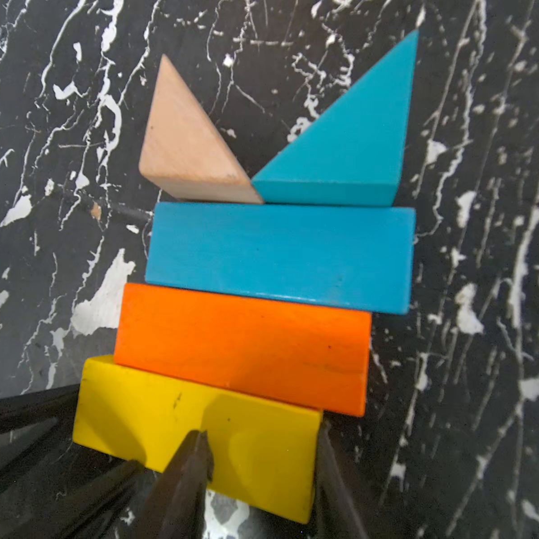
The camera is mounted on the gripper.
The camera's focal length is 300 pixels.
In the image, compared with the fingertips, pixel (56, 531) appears lower.
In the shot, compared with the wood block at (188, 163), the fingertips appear lower.
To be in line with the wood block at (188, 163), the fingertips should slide 2.0 cm to the left.
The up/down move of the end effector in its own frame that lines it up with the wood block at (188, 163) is 7.6 cm up.
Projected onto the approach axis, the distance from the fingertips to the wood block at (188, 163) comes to 2.2 cm.
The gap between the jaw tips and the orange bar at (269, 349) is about 3.4 cm.
